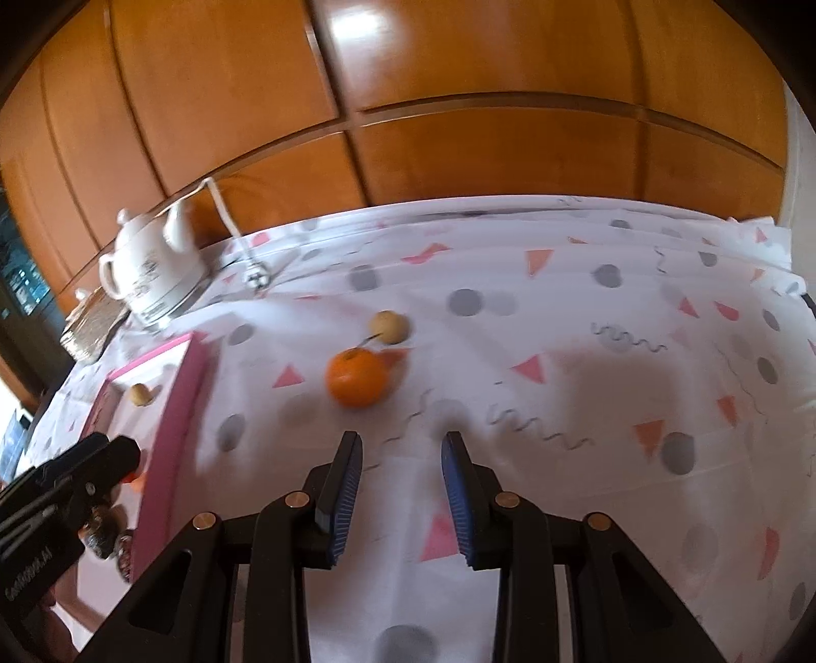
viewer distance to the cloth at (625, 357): 19 cm
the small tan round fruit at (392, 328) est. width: 3 cm
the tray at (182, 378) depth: 23 cm
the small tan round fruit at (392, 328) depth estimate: 23 cm
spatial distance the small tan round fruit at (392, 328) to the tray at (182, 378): 19 cm
